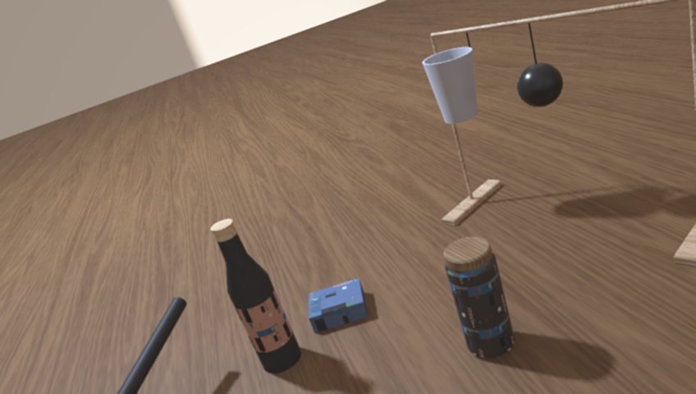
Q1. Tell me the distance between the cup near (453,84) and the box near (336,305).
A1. 391 millimetres

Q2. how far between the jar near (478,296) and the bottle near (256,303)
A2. 293 millimetres

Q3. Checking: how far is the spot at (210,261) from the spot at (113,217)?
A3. 661 millimetres

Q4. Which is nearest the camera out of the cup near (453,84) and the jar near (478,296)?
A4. the jar

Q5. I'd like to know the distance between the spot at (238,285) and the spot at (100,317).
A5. 537 millimetres

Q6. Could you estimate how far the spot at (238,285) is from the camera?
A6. 737 millimetres

